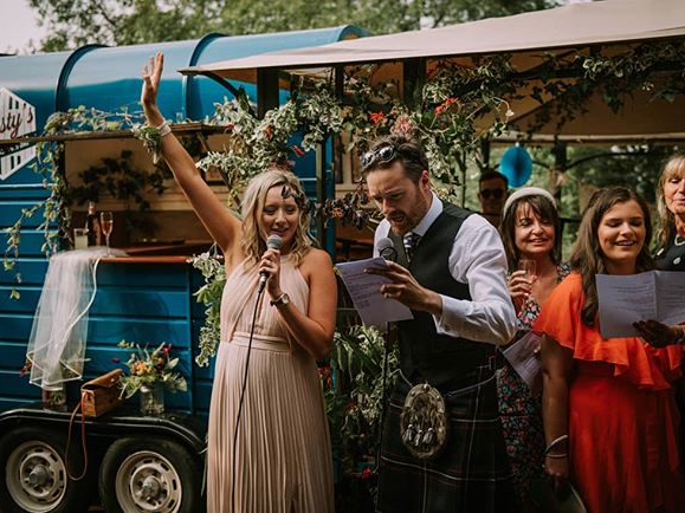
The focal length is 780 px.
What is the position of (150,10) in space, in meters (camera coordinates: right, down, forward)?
(-4.11, -5.29, 16.74)

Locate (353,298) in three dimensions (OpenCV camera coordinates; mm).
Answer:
(39, 154, 2859)

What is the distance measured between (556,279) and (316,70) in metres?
2.04

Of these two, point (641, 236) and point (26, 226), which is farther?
point (26, 226)

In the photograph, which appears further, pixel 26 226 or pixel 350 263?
pixel 26 226

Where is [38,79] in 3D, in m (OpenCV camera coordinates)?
(-2.27, -1.32, 5.83)

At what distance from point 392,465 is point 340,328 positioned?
4.79 ft

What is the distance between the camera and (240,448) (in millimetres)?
3430

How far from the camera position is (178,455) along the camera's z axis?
479 cm

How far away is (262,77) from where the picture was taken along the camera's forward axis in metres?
4.57

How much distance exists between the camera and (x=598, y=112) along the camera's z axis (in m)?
7.78

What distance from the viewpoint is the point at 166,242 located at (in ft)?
22.1

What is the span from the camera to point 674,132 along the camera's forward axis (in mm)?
7892

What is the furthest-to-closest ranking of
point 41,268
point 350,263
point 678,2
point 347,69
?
point 41,268 > point 347,69 > point 678,2 > point 350,263

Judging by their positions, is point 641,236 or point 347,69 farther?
point 347,69

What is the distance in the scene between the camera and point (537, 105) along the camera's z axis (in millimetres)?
7065

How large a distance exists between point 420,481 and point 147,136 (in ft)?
6.27

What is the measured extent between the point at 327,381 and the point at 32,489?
7.61ft

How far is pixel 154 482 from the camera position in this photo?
4903 mm

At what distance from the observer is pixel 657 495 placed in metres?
3.20

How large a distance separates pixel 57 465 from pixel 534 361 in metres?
3.38

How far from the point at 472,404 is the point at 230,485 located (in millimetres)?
1208

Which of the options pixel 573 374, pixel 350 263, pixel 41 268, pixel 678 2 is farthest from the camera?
pixel 41 268
